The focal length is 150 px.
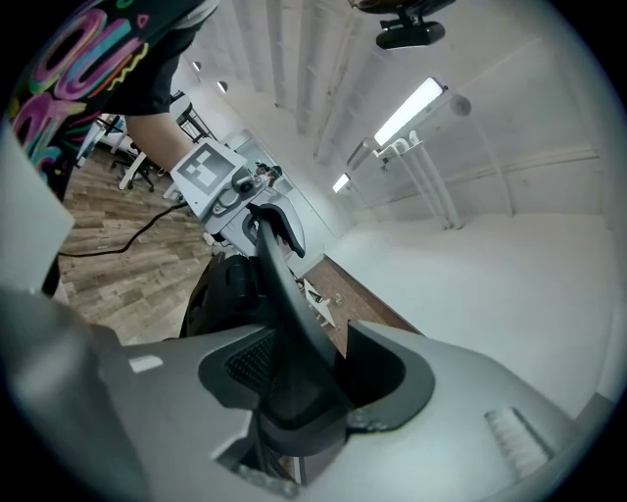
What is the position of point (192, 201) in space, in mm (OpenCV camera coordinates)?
(-148, -58, 145)

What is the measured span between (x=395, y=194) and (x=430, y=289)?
6.791 feet

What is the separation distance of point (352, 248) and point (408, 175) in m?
2.175

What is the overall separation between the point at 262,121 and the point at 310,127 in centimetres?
227.7

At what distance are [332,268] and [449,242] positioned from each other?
2.752m

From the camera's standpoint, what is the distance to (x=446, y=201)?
4.532ft

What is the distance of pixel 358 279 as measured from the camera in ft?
7.977

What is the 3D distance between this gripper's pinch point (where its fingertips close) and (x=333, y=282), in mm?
3108

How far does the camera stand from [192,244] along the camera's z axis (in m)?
1.550

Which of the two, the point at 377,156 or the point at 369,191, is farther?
the point at 369,191

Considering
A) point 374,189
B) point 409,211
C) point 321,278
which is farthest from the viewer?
point 321,278

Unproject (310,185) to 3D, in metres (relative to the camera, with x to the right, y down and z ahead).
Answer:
(-0.196, -2.313, 5.151)

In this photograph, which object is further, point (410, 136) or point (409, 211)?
point (409, 211)

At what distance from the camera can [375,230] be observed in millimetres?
3555

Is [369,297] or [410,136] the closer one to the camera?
[410,136]

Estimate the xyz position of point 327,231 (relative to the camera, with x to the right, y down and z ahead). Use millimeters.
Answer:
(440, -631, 5293)

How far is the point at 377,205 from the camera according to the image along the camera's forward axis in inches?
134.05

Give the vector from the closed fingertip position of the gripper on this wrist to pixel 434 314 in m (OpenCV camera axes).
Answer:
(1.001, 0.489, 0.883)

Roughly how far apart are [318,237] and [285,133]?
4291 millimetres

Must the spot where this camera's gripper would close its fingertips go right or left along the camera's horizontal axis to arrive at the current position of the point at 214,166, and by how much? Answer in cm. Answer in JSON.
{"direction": "left", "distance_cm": 12.1}

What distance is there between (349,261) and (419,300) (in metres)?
2.076

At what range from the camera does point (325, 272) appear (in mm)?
3953

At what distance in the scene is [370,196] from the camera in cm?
340.1

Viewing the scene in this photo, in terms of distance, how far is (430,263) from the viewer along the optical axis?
146.4cm

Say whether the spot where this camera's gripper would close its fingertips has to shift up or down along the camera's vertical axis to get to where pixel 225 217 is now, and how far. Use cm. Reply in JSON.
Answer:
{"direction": "up", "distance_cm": 9.7}

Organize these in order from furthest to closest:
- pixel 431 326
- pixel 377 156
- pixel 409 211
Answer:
pixel 409 211
pixel 377 156
pixel 431 326

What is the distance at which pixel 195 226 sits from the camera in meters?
1.825
